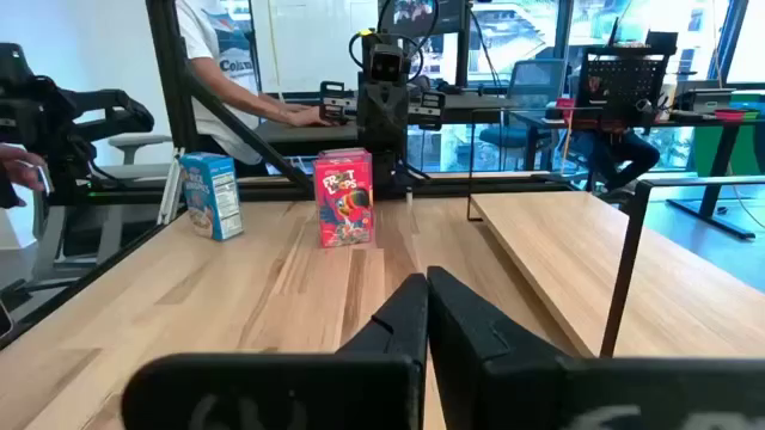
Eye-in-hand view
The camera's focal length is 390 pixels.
| the red box @ (341, 166) lateral position vs fingertips | 77 mm to the left. |
| forward gap from the jaw tips along the gripper's axis to the red box @ (341, 166) | 437 mm. |
